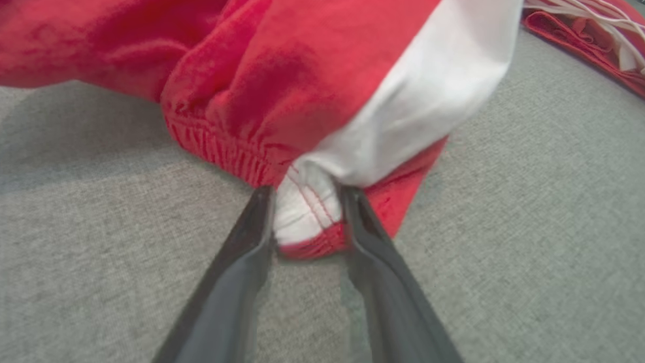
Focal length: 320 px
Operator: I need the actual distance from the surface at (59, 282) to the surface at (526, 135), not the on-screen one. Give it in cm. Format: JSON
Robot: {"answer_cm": 20.6}
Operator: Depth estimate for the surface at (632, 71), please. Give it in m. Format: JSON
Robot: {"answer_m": 0.244}
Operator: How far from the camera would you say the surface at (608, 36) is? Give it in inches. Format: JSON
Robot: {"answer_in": 9.8}
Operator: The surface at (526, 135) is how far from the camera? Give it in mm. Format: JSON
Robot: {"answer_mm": 171}
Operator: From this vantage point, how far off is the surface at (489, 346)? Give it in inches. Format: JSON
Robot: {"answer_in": 3.8}
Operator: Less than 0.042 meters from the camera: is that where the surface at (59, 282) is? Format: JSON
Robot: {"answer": false}
